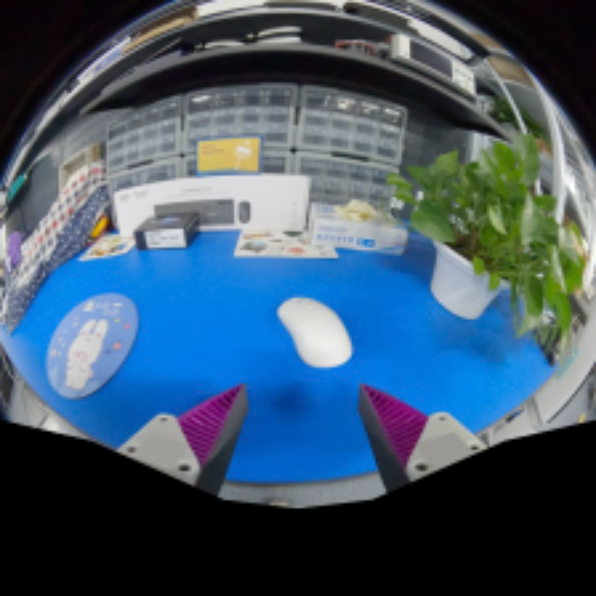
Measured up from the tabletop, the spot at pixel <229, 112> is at 302 mm.
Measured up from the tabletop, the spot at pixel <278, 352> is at 0 mm.
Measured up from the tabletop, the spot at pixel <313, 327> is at 29 mm.
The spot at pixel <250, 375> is 0 mm above the tabletop.
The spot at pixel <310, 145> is 214 mm above the tabletop.
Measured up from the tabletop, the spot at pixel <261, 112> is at 297 mm.
